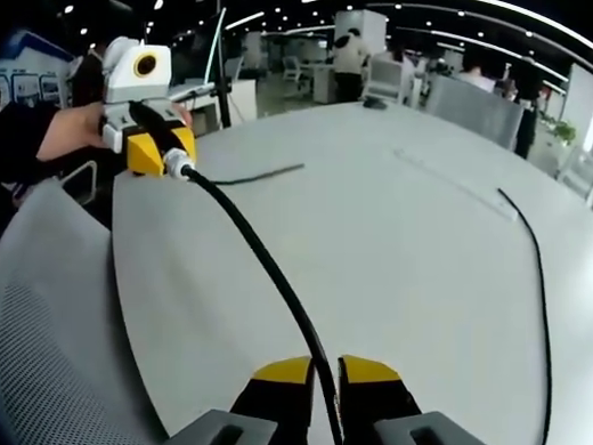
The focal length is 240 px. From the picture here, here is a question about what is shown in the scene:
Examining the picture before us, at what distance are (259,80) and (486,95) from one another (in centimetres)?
507.8

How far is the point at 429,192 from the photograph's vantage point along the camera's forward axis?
380mm

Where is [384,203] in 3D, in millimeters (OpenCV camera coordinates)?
(135, -30, 354)

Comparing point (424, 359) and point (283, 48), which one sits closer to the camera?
point (424, 359)

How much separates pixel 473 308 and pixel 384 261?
122mm

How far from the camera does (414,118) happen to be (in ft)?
2.657

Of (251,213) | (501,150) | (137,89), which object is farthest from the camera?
(501,150)

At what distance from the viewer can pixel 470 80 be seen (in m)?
1.693

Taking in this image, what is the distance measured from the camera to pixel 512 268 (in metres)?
0.235

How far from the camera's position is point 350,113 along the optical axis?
782 millimetres

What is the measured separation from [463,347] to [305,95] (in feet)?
16.118

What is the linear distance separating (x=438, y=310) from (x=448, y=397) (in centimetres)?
9.5

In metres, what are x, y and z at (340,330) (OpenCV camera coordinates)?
(0.039, 0.099, 0.204)

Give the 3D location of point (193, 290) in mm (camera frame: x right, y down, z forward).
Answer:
(-116, 73, 244)

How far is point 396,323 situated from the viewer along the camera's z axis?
0.203 m

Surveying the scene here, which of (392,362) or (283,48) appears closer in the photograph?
(392,362)

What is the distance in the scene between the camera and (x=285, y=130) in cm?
63.2

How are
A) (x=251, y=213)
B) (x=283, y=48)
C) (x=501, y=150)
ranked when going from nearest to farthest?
(x=251, y=213) < (x=501, y=150) < (x=283, y=48)

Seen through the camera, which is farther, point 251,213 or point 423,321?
point 251,213

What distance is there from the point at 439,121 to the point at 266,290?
98.8cm

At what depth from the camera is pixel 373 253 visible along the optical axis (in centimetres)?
27.6

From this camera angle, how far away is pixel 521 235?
0.285m

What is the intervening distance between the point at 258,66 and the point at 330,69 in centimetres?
212.5
